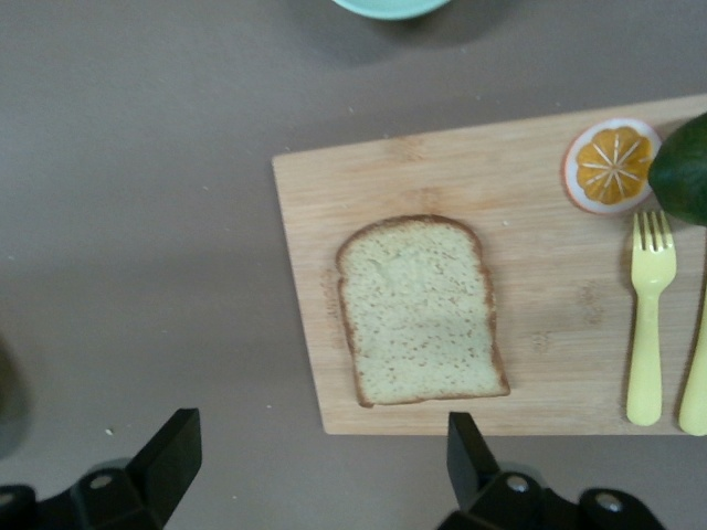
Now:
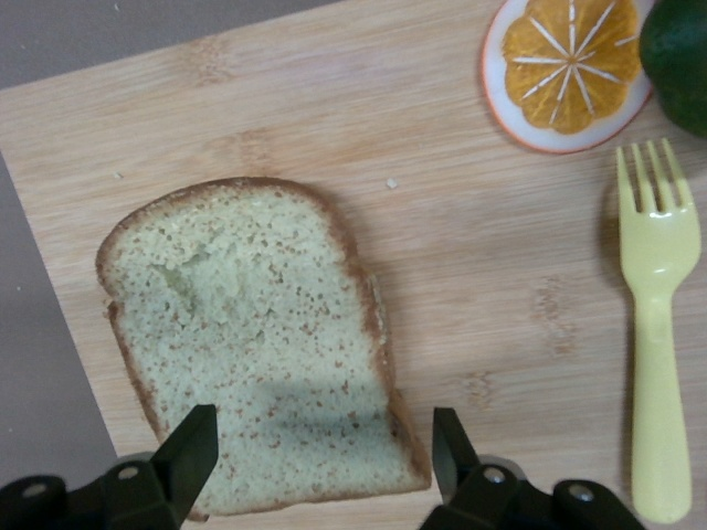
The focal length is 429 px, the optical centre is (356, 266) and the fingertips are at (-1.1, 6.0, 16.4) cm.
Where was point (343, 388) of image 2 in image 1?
[468, 334]
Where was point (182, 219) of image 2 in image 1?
[391, 236]
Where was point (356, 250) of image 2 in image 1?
[483, 258]
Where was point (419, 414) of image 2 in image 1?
[504, 354]
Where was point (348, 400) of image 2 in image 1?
[470, 340]
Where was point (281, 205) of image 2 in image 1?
[448, 233]
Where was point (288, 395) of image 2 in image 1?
[436, 336]
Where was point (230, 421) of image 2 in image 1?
[398, 349]
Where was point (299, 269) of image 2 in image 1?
[453, 268]
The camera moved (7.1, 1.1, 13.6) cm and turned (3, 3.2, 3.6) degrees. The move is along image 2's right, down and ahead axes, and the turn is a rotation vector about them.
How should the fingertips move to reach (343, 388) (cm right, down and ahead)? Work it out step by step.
In image 1: (468, 334)
Lens distortion: small
With the camera's turn undone = (468, 334) rotated by (-3, -3.2, -3.6) degrees = (448, 350)
Disparity in x = 448 − 343 = 105 px
Pixels from centre = 448 − 356 = 92 px
Depth = (focal length × move right − pixels from centre × move ahead) / disparity = (429 × 7.1 − 92 × 13.6) / 105 = (3045.9 − 1251.2) / 105 = 1794.7 / 105 = 17.1 cm
Right of the camera = (x − centre x) × depth / focal length = (343 − 356) × 17.1 / 429 = -0.5 cm
Down from the camera = (y − centre y) × depth / focal length = (388 − 266) × 17.1 / 429 = 4.9 cm
From the fingertips = (right, down, depth) − fingertips = (-0.5, 4.9, 17.1) − (-1.1, 6.0, 16.4) = (0.6, -1.1, 0.7) cm
Would closing now pinch that exact spot? maybe
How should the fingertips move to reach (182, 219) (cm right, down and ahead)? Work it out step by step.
In image 1: (391, 236)
Lens distortion: small
With the camera's turn undone = (391, 236) rotated by (-3, -3.2, -3.6) degrees = (366, 257)
Disparity in x = 366 − 182 = 184 px
Pixels from centre = 366 − 356 = 10 px
Depth = (focal length × move right − pixels from centre × move ahead) / disparity = (429 × 7.1 − 10 × 13.6) / 184 = (3045.9 − 136) / 184 = 2909.9 / 184 = 15.8 cm
Right of the camera = (x − centre x) × depth / focal length = (182 − 356) × 15.8 / 429 = -6.4 cm
Down from the camera = (y − centre y) × depth / focal length = (219 − 266) × 15.8 / 429 = -1.7 cm
From the fingertips = (right, down, depth) − fingertips = (-6.4, -1.7, 15.8) − (-1.1, 6.0, 16.4) = (-5.3, -7.7, -0.6) cm
Would closing now pinch that exact spot? no
